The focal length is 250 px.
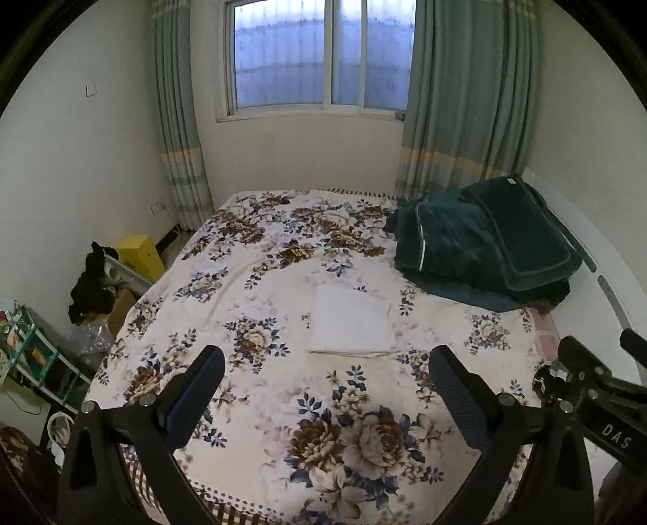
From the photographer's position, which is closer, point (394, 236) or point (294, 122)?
point (394, 236)

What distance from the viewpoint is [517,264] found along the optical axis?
29.59 inches

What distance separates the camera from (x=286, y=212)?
131.3 cm

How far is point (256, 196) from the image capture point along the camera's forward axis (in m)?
1.485

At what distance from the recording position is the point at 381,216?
4.215ft

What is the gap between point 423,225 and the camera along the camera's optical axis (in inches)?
37.37

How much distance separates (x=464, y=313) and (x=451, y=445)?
0.501 meters

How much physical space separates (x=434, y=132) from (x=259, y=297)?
1.382m

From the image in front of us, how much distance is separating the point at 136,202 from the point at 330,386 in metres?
1.941

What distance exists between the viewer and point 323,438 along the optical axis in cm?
53.0

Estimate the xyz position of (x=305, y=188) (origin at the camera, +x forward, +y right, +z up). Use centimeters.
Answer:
(176.9, -14.5, 61.9)

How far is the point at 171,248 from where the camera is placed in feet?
6.308

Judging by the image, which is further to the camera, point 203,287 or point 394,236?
point 394,236

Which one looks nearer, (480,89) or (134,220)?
(480,89)

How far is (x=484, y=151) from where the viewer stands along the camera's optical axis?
1218mm

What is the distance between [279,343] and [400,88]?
1.690 m

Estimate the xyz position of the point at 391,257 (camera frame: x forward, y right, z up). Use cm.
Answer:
(104.9, 29.0, 6.0)

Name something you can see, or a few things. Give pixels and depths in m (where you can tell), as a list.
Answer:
- yellow box (139,255): 1.341 m
- dark green folded blanket (485,246): 0.842 m
- floral bedspread (283,403): 0.602 m
- white garment (350,320): 0.810 m
- shelf (28,355)
